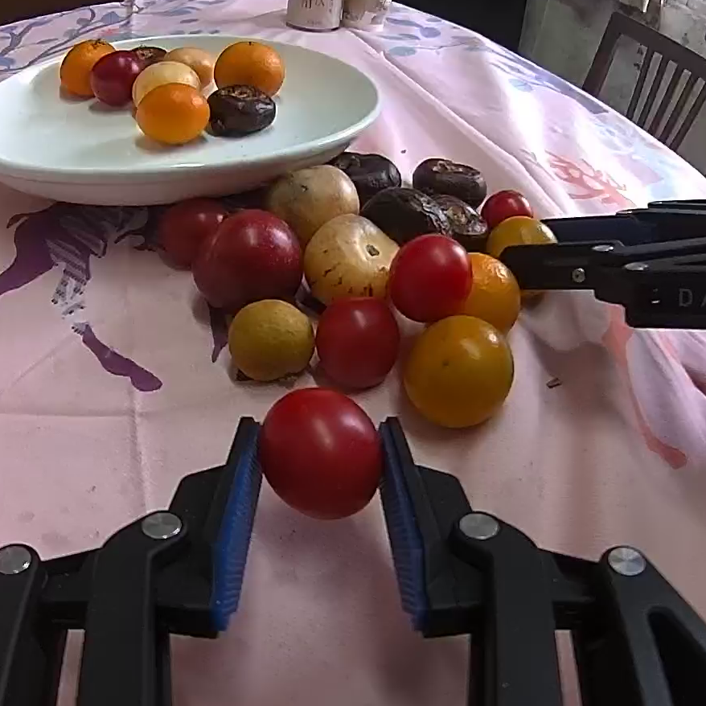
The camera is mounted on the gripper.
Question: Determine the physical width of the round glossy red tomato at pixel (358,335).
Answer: about 1.1 inches

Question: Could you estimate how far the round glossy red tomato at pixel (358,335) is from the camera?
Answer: about 6.3 inches

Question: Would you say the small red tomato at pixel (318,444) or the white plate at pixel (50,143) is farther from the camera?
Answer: the white plate

